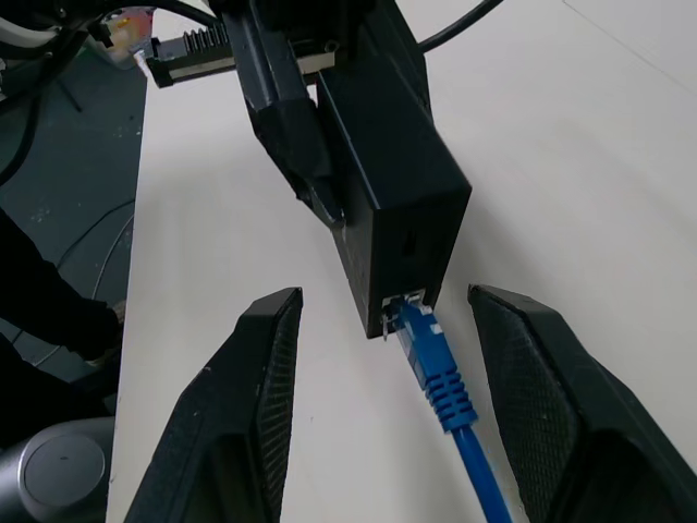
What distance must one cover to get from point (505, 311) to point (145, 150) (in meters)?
0.35

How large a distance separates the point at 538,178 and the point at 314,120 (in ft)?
0.64

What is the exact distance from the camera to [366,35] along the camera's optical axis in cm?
12.1

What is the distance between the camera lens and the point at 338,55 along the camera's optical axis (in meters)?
0.13

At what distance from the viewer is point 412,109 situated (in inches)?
3.74

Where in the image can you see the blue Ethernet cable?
[441,375]

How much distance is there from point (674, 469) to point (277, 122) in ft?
0.31

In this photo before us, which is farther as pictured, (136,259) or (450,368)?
(136,259)

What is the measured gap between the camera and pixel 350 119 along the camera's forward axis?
0.09 meters

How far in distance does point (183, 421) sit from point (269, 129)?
68 millimetres

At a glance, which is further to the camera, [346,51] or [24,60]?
[24,60]

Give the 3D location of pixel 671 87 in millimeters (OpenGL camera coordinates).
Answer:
(214, 113, -278)

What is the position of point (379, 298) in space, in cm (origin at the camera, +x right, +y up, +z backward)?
(0.9, -0.9, -10.8)

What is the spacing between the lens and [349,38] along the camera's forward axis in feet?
0.41

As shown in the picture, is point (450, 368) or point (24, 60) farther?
point (24, 60)

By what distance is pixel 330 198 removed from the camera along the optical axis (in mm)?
104

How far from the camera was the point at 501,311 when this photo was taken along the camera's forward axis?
0.09 meters

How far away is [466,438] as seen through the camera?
8.9 cm
